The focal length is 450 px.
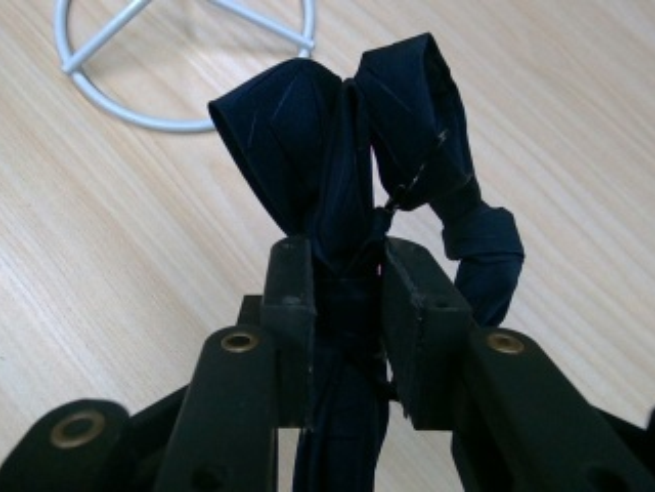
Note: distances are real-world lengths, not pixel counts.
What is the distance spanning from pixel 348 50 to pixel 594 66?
14.1 cm

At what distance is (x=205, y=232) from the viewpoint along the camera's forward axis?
0.210 m

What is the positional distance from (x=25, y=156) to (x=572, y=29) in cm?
30.5

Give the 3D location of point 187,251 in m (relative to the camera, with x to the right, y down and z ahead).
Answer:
(-0.066, 0.002, 0.207)

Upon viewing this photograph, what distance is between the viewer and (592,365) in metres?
0.216

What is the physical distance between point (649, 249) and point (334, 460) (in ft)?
0.726

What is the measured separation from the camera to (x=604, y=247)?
23.2 centimetres

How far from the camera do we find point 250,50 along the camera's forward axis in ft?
0.777

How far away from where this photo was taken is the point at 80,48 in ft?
0.722

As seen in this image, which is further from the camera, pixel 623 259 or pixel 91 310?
pixel 623 259

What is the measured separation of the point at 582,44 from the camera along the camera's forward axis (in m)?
0.262

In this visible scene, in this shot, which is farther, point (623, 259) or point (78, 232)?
point (623, 259)

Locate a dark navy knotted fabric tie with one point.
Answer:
(365, 154)

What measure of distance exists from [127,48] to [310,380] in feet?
0.729

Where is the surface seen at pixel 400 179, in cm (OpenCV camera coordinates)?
(1.7, -1.6, 10.7)

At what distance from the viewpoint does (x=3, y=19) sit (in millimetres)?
224

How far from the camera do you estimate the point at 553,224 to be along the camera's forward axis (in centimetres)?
23.1

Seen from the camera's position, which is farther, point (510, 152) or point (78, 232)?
point (510, 152)
